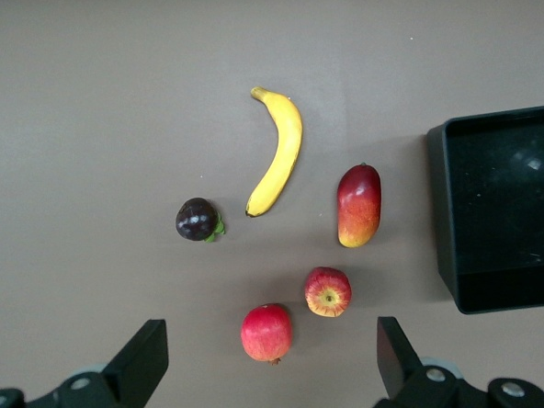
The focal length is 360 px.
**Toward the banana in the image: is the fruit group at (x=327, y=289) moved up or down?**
up

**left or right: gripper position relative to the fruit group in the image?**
left

